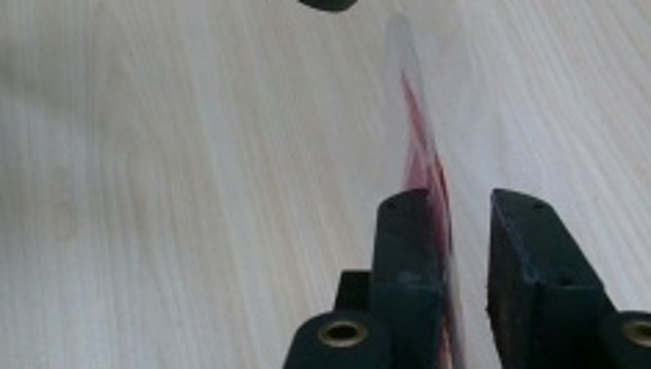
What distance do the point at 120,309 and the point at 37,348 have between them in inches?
1.43

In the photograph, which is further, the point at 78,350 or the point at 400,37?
the point at 400,37

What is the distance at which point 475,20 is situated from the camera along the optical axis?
338 mm

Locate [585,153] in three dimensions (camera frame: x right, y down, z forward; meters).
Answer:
(0.137, -0.016, 0.302)

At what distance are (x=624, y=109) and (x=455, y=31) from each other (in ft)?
0.339

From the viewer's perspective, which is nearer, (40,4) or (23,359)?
(23,359)

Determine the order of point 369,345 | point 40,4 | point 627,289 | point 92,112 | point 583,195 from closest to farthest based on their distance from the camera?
point 369,345, point 627,289, point 583,195, point 92,112, point 40,4

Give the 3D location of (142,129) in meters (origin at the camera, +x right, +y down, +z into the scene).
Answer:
(-0.089, -0.027, 0.316)

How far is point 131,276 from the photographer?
286 millimetres

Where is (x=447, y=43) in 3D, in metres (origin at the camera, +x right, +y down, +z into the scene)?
(0.069, -0.079, 0.333)

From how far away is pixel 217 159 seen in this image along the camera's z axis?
1.010 ft

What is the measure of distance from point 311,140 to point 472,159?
0.083 metres

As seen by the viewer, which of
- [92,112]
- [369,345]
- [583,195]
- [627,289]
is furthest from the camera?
[92,112]

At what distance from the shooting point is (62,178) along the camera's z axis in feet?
1.006

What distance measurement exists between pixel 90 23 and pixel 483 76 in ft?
0.699

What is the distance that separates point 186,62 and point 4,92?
9.0 cm

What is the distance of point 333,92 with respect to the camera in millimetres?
322

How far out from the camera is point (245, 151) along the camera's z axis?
12.17 inches

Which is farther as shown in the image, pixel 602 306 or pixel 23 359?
pixel 23 359

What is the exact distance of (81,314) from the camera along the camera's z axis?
28.0cm

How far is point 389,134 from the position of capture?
0.311m

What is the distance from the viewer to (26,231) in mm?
297

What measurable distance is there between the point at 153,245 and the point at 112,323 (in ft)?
0.125
